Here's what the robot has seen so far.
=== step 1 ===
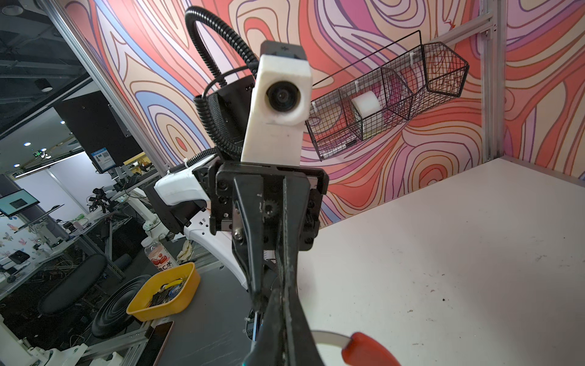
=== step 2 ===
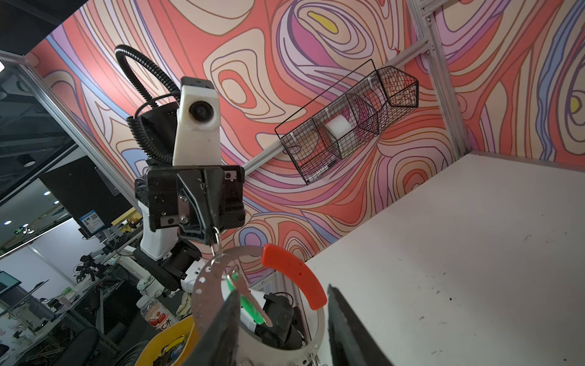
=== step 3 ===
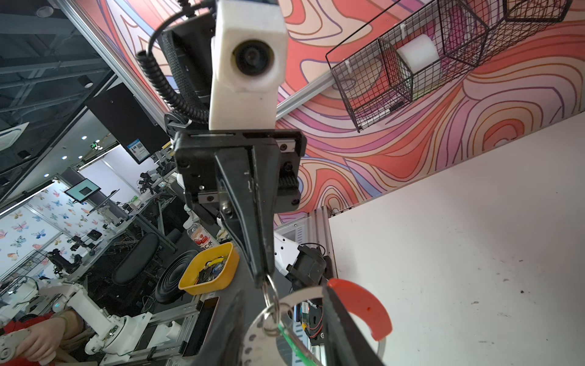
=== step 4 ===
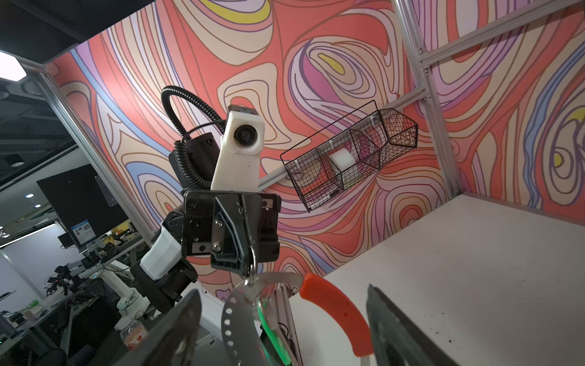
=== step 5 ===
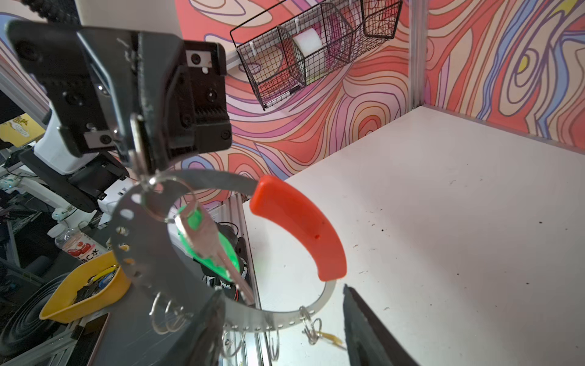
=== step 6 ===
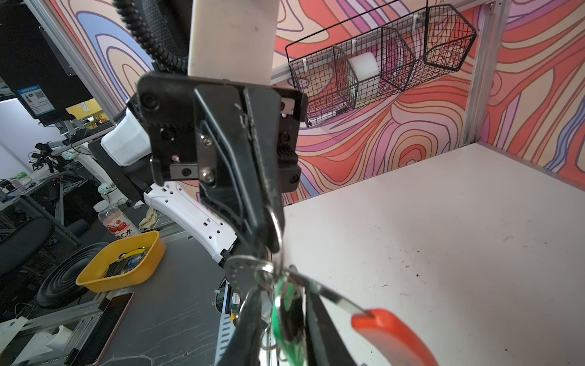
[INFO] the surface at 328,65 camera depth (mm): 550
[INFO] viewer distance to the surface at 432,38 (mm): 538
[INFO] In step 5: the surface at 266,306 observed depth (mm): 428
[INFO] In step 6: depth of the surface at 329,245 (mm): 535
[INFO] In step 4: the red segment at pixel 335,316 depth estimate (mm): 134
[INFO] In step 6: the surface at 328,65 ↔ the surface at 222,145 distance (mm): 561
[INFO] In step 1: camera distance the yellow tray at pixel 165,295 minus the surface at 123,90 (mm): 142
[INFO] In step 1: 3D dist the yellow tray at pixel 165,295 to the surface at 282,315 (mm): 877
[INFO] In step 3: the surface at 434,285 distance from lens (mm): 408
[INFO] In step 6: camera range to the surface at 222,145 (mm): 88
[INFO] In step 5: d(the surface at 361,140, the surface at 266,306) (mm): 565
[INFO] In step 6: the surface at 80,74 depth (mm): 507
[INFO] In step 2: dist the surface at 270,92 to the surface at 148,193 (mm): 530
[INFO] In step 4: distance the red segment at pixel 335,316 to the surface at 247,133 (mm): 153
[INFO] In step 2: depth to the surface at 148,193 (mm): 201
